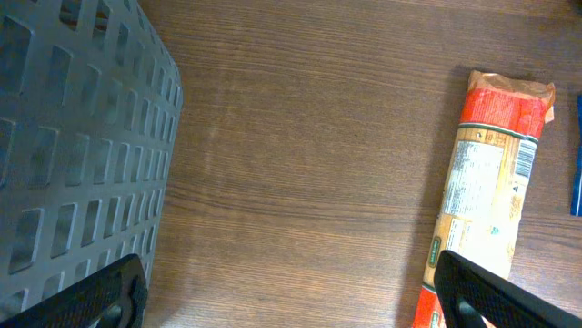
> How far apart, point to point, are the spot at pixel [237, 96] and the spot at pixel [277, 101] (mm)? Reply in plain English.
The spot at pixel [237, 96] and the spot at pixel [277, 101] sit about 48 millimetres from each other.
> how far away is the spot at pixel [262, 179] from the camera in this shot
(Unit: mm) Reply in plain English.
The depth of the spot at pixel [262, 179] is 343 millimetres.
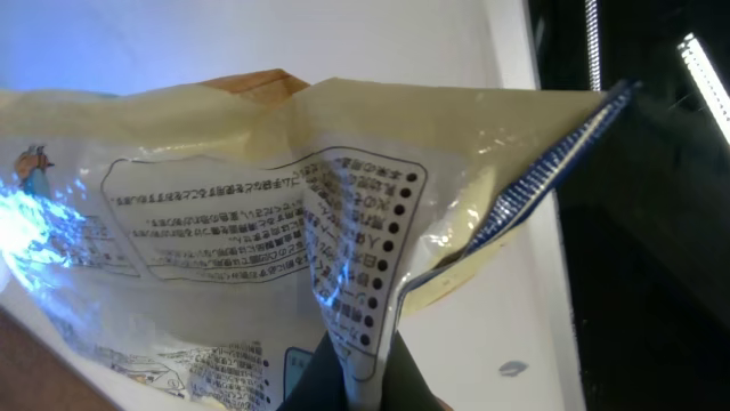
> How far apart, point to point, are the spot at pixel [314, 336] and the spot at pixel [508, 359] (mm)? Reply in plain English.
The spot at pixel [314, 336] and the spot at pixel [508, 359] sit about 212 millimetres from each other.
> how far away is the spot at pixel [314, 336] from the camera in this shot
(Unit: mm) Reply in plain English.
The depth of the spot at pixel [314, 336] is 110 millimetres.
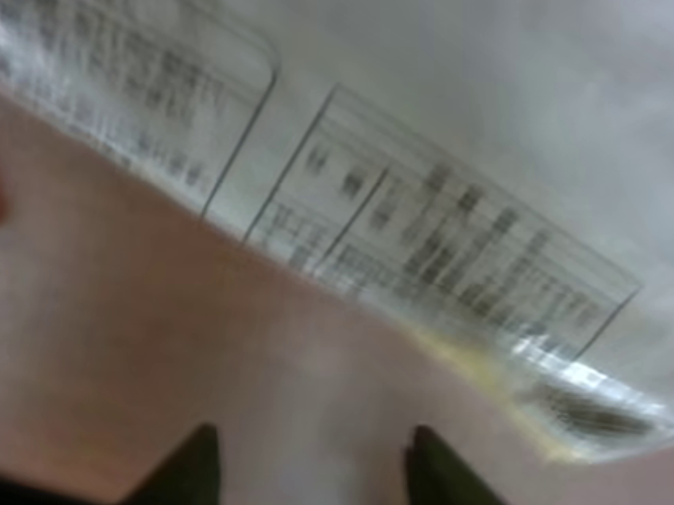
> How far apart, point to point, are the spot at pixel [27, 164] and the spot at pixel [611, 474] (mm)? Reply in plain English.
The spot at pixel [27, 164] and the spot at pixel [611, 474] sit about 205 millimetres from each other.
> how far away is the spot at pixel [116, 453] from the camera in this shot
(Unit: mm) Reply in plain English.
The depth of the spot at pixel [116, 453] is 231 millimetres.
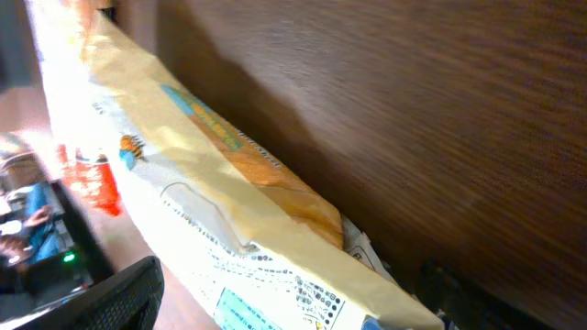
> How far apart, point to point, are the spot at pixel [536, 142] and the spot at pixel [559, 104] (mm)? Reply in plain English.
The spot at pixel [536, 142] and the spot at pixel [559, 104] sit about 9 millimetres from each other.
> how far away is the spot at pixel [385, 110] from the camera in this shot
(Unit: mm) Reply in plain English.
The depth of the spot at pixel [385, 110] is 92 millimetres.
